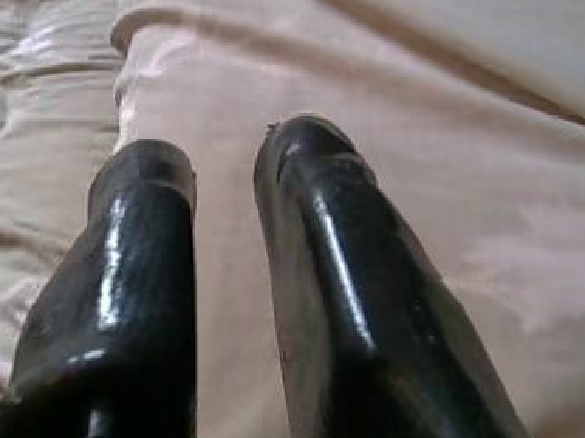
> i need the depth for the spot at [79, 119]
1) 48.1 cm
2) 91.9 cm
1)
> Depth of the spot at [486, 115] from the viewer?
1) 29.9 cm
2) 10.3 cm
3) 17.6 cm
1)
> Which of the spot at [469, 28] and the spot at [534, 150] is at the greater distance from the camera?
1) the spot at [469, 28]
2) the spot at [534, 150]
1)
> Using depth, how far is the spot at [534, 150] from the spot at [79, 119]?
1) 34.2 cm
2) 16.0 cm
1)
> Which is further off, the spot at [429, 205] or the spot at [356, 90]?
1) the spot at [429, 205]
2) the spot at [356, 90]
2)
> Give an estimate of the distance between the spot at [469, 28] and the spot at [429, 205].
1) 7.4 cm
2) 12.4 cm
2)
